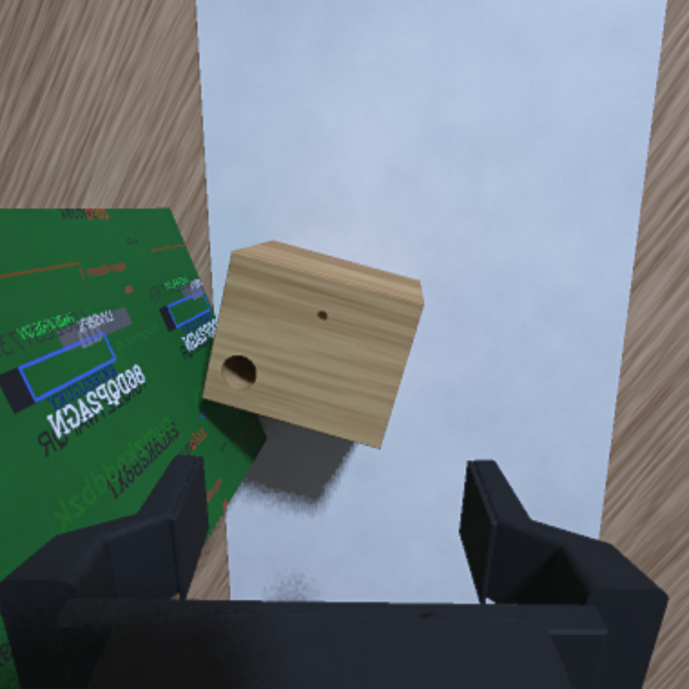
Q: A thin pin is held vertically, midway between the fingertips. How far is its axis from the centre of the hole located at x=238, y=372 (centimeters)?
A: 5 cm.
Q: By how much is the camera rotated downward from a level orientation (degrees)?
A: 75°.
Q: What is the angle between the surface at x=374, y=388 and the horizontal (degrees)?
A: 0°.
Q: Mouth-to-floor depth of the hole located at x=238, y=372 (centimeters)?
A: 2 cm.
